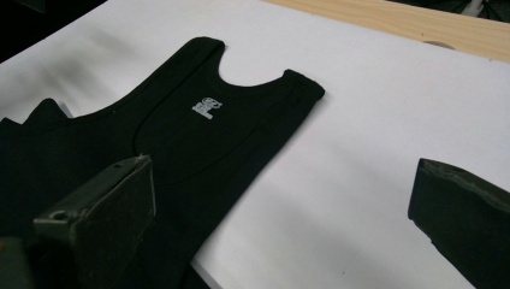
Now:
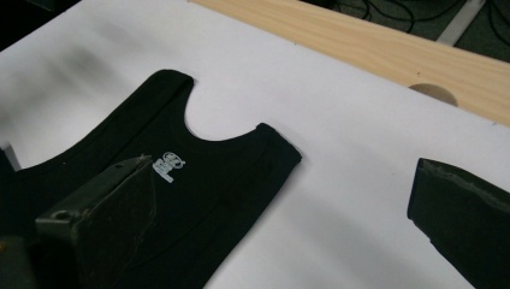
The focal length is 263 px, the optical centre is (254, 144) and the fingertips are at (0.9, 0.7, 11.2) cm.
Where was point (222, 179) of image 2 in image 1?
[255, 113]
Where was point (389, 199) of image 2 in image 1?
[402, 119]
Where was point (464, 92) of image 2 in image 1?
[464, 44]
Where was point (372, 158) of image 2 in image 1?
[385, 91]
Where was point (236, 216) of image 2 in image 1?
[270, 136]
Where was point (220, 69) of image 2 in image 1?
[248, 35]
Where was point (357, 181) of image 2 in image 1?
[374, 107]
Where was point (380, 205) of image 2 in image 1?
[395, 123]
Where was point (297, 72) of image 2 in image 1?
[316, 33]
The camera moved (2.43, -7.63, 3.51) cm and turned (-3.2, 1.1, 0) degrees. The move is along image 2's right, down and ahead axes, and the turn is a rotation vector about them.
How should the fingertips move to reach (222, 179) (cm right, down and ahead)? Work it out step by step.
Match in image 1: (255, 113)
Lens distortion: small
Without the rotation = (255, 113) rotated by (3.2, -1.1, 0) degrees = (250, 98)
Parallax in y = 98 - 179 = -81 px
Pixels from centre = 98 - 144 = -46 px
Depth = (focal length * move down - pixels from centre * move ahead) / parallax = (263 * (-7.63) - (-46) * 3.51) / (-81) = (-2006.69 - (-161.46)) / (-81) = -1845.23 / (-81) = 22.8 cm
Right of the camera = (x - centre x) * depth / focal length = (222 - 254) * 22.8 / 263 = -2.8 cm
Down from the camera = (y - centre y) * depth / focal length = (179 - 144) * 22.8 / 263 = 3.0 cm
Offset = (right, down, depth) - fingertips = (-2.8, 3.0, 22.8) - (0.9, 0.7, 11.2) = (-3.7, 2.3, 11.6) cm
Between the fingers? no
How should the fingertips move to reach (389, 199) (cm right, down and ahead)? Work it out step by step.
Match in image 1: (402, 119)
Lens distortion: small
Without the rotation = (402, 119) rotated by (3.2, -1.1, 0) degrees = (396, 104)
Parallax in y = 104 - 199 = -95 px
Pixels from centre = 104 - 144 = -40 px
Depth = (focal length * move down - pixels from centre * move ahead) / parallax = (263 * (-7.63) - (-40) * 3.51) / (-95) = (-2006.69 - (-140.4)) / (-95) = -1866.29 / (-95) = 19.6 cm
Right of the camera = (x - centre x) * depth / focal length = (389 - 254) * 19.6 / 263 = 10.1 cm
Down from the camera = (y - centre y) * depth / focal length = (199 - 144) * 19.6 / 263 = 4.1 cm
Offset = (right, down, depth) - fingertips = (10.1, 4.1, 19.6) - (0.9, 0.7, 11.2) = (9.2, 3.4, 8.4) cm
Between the fingers? no
